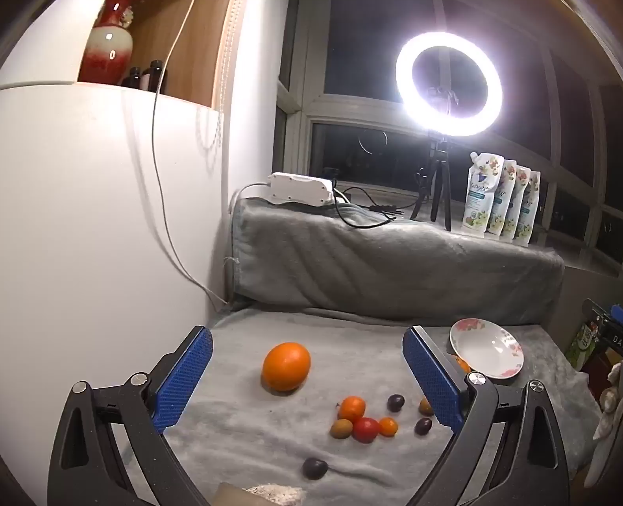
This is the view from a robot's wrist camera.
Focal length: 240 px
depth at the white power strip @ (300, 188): 45.1 cm
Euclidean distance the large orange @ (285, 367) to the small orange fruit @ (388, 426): 15.7 cm
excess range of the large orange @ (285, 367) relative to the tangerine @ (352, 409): 3.8 cm
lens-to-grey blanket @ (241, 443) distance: 21.1 cm
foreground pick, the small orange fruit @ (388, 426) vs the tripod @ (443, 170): the small orange fruit
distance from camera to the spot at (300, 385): 31.4 cm
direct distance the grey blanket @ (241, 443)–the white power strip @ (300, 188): 42.6 cm
